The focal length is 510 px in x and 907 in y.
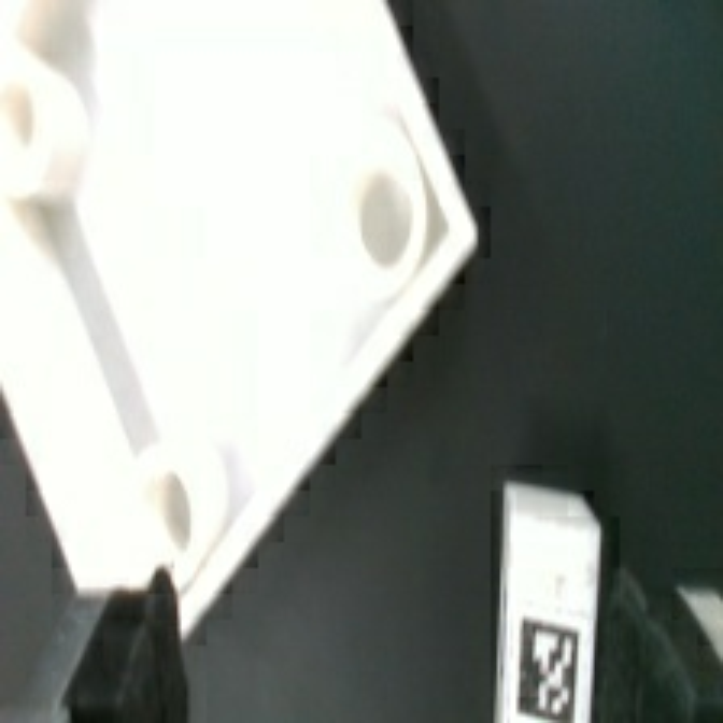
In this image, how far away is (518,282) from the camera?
0.208m

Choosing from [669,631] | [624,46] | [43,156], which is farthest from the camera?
[43,156]

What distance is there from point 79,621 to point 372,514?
0.517 feet

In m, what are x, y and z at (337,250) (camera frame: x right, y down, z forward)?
(-0.013, -0.026, 0.220)

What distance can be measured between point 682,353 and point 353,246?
0.129 meters

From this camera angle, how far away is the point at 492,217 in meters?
0.209

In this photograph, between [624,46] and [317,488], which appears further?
[317,488]

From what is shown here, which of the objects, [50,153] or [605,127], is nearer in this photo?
[605,127]

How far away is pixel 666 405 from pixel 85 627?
0.202m

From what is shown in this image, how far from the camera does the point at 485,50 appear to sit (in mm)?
206

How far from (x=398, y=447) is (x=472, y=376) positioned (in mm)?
36

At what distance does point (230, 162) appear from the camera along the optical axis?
0.226m

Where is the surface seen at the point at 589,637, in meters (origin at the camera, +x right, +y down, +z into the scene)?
(0.079, 0.056, 0.182)

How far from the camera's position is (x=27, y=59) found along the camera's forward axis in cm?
22.0

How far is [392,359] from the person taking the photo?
21.9 centimetres

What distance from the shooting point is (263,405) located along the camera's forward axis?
0.752 feet

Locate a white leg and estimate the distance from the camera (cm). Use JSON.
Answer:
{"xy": [550, 608], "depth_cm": 18.4}

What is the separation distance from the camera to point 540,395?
0.208 meters
